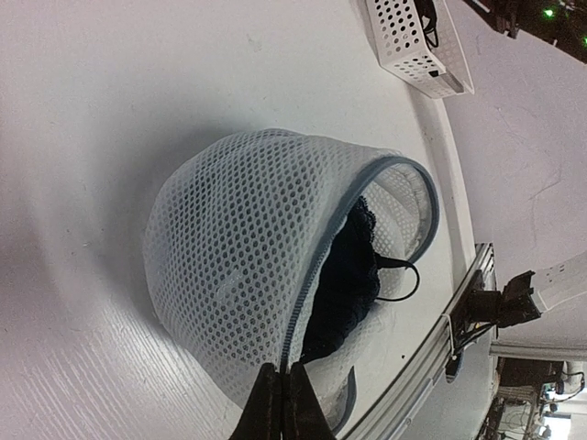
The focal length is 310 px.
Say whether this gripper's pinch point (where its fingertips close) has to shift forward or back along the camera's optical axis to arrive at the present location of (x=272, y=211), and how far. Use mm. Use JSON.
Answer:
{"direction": "forward", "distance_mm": 18}

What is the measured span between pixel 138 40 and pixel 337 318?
9.46 inches

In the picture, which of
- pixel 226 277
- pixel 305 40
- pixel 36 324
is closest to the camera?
pixel 226 277

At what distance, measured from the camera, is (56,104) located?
0.155 m

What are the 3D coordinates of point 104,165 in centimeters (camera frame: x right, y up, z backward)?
(-11.6, 3.2, -17.6)

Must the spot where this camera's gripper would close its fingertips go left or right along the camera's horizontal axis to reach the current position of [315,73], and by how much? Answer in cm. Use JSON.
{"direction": "right", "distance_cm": 3.3}

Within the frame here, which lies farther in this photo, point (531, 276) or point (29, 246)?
point (531, 276)

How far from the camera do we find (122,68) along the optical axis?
184mm

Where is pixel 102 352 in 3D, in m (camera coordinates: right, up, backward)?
(-0.116, -0.087, -0.162)

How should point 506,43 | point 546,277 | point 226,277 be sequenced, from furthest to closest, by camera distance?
point 506,43
point 546,277
point 226,277

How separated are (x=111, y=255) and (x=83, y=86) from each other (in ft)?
0.374

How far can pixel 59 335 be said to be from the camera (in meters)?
0.146

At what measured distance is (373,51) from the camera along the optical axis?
1.317 feet

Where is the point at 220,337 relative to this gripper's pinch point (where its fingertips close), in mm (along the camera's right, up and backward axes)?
(-24, 7, -17)

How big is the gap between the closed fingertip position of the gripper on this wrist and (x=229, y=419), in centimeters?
16.8

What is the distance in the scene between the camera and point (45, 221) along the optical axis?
14.9 centimetres

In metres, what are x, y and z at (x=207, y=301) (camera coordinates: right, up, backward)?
(-0.030, -0.033, -0.116)

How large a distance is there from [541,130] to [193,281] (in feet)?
2.256

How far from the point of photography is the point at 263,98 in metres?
0.264

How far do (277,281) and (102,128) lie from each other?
0.159m

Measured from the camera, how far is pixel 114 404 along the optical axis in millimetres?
159

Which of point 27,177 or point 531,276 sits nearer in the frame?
point 27,177

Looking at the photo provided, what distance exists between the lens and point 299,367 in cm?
8.6

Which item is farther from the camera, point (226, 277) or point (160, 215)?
point (160, 215)

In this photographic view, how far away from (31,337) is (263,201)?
164mm

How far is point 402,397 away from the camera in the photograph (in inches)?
14.06

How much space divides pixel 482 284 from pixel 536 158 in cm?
29.6
